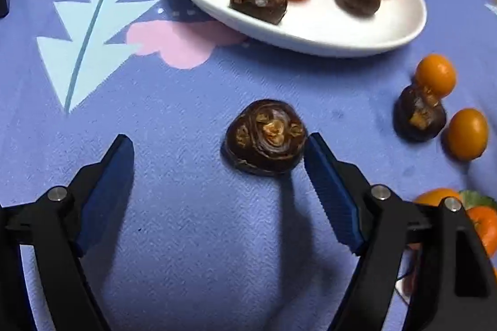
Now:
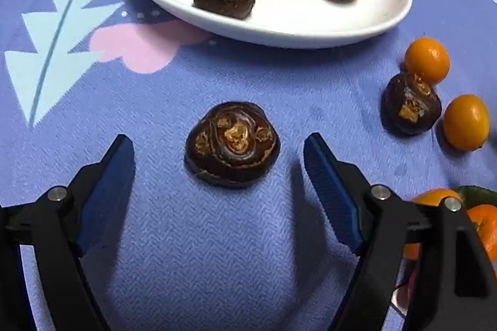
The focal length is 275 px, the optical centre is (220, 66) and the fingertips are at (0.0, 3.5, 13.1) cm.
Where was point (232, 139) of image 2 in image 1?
[270, 133]
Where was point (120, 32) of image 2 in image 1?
[156, 28]
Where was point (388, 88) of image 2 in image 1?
[400, 98]
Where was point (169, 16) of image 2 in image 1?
[205, 17]
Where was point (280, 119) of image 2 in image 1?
[306, 119]
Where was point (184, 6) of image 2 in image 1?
[223, 8]
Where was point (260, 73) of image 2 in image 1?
[289, 76]
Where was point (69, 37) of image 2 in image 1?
[104, 28]
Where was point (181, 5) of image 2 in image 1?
[220, 6]
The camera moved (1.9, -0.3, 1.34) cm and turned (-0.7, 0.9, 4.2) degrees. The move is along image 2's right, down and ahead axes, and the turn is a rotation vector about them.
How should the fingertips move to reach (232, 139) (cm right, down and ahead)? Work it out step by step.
Match in image 1: (270, 133)
Lens distortion: small
With the camera's turn undone = (270, 133) rotated by (0.7, -0.9, -4.2) degrees = (270, 126)
Disparity in x = 270 - 232 = 38 px
Pixels from centre = 270 - 220 = 50 px
Depth = (focal length · move right - pixels from centre · move ahead) / disparity = (275 · 1.9 - 50 · 1.34) / 38 = (522.5 - 67) / 38 = 455.5 / 38 = 12.0 cm
Right of the camera = (x - centre x) · depth / focal length = (232 - 220) · 12.0 / 275 = 0.5 cm
Down from the camera = (y - centre y) · depth / focal length = (139 - 66) · 12.0 / 275 = 3.2 cm
Offset = (right, down, depth) - fingertips = (0.5, 3.2, 12.0) - (0.0, 3.5, 13.1) = (0.5, -0.3, -1.1) cm
Between the fingers? yes
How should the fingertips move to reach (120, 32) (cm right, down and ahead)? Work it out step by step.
Match in image 1: (156, 28)
Lens distortion: too large to triangulate
Estimated depth ≈ 18.8 cm
Right of the camera ≈ -7.3 cm
Down from the camera ≈ -2.4 cm
Offset = (right, down, depth) - fingertips = (-7.3, -2.4, 18.8) - (0.0, 3.5, 13.1) = (-7.3, -5.9, 5.7) cm
Between the fingers? no
